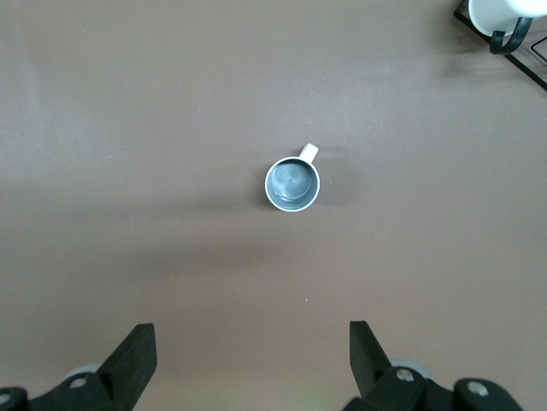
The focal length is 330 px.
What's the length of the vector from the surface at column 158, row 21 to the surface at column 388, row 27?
0.387m.
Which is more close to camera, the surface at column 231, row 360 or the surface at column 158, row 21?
The surface at column 158, row 21.
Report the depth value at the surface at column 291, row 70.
0.562m.
